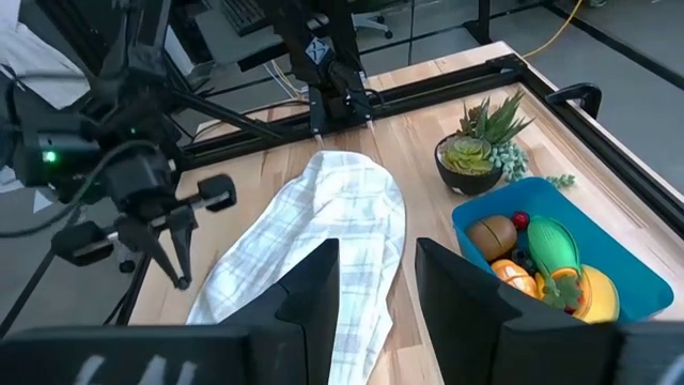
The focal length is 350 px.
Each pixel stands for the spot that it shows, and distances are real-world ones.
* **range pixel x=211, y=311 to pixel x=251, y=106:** 2.4 metres
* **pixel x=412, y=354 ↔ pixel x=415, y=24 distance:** 3.3 metres
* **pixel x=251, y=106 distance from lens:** 2.6 metres
